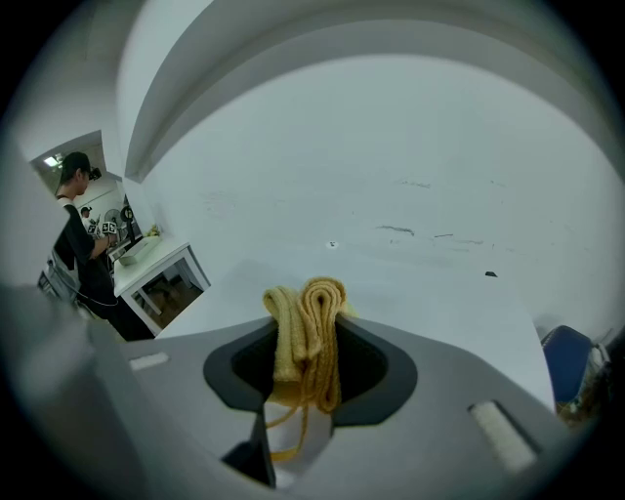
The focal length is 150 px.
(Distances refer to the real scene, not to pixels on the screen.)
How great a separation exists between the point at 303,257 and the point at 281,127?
1.144 ft

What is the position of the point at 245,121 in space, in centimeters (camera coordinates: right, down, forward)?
(-17.6, -33.1, 30.0)

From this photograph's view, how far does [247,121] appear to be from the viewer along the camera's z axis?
0.298m

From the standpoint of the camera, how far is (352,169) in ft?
0.890

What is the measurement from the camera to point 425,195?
0.233m

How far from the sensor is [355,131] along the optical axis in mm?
230

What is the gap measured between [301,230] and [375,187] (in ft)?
0.710

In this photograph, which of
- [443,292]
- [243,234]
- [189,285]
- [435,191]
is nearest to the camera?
[435,191]

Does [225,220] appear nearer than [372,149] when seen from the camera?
No

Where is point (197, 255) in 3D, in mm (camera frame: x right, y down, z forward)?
(-824, 62, 904)

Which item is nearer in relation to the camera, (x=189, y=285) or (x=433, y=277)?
(x=433, y=277)

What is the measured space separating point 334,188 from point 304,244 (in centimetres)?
18.0

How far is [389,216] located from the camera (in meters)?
0.285

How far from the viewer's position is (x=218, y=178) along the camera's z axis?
440 mm

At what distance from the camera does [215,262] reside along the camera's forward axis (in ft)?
2.583

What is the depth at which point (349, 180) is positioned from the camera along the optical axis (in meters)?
0.284

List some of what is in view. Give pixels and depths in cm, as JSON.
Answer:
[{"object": "cloth", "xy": [315, 307], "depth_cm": 9.4}]

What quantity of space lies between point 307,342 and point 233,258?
673 millimetres
